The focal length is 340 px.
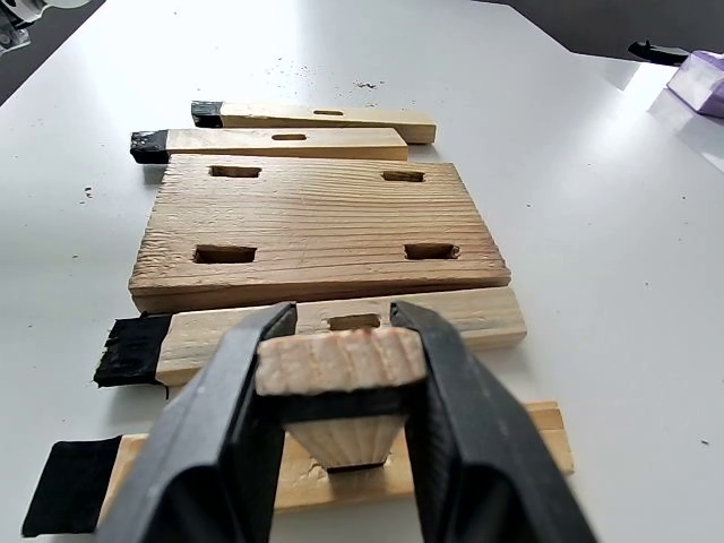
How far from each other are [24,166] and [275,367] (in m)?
0.34

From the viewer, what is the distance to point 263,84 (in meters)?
0.41

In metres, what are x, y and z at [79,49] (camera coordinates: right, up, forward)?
(-0.339, 0.300, 0.418)

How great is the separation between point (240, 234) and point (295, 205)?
46mm

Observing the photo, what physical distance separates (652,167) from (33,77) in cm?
69.1

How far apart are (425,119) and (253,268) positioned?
0.842 feet

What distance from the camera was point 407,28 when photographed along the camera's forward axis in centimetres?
58.1

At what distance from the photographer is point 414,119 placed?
349mm

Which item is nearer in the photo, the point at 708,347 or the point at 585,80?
the point at 708,347

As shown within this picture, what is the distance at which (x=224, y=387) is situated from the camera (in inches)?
2.46

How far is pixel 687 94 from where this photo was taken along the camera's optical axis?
0.52m

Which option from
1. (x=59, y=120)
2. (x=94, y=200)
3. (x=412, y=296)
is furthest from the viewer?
(x=59, y=120)

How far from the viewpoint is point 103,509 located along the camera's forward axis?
135mm

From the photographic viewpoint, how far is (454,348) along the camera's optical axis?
2.77 inches

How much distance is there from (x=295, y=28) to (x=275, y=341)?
24.44 inches

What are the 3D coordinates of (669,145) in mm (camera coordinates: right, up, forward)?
(390, 180, 421)

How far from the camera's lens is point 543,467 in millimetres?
51

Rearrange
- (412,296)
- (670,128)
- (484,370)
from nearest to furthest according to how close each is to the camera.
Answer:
1. (484,370)
2. (412,296)
3. (670,128)

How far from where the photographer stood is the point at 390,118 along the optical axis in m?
0.35

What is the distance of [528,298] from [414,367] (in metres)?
0.21

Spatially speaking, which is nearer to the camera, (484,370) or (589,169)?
(484,370)

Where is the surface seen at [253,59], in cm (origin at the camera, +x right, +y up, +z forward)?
(-12.8, 29.9, 44.5)
